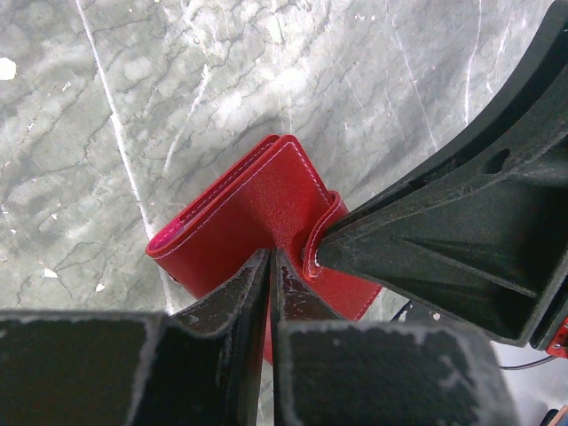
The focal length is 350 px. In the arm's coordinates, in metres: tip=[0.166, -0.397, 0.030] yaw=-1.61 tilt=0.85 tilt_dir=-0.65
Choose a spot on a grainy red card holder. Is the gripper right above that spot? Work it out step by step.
Grainy red card holder: at (271, 201)
Where the gripper would land: (259, 245)
Offset right in the image ≈ -0.003 m
Offset up in the image ≈ 0.024 m
Image right, in the arm's axes = (cos(yaw), sin(yaw)) = (cos(-1.61), sin(-1.61)) = (-0.039, -0.999)
Image up, in the arm's axes = (-sin(yaw), cos(yaw)) = (0.999, -0.039)
Move = offset right × image right + offset up × image up = -0.003 × (-0.039, -0.999) + 0.024 × (0.999, -0.039) = (0.024, 0.002) m
Goal = tip + move = (0.166, -0.397) + (0.024, 0.002) = (0.190, -0.395) m
Distance to move = √(0.024² + 0.002²) = 0.024 m
Lined up (within 0.02 m)? 0.024 ≥ 0.02, so no
